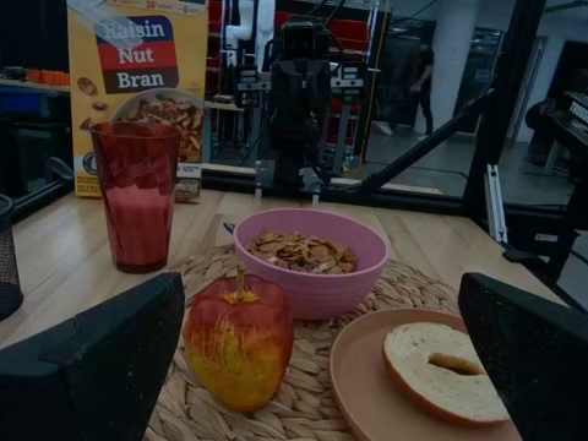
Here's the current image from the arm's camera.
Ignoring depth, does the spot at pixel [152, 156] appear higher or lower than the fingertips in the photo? Higher.
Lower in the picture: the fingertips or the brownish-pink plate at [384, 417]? The brownish-pink plate at [384, 417].
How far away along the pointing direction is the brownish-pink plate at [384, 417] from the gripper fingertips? 12.5cm.
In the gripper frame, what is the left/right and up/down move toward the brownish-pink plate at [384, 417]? 5.4cm right; 17.4cm down.
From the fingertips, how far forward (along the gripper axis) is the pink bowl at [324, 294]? 19.6cm.
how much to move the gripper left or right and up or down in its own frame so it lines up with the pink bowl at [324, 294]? 1.3cm right; 11.4cm down.
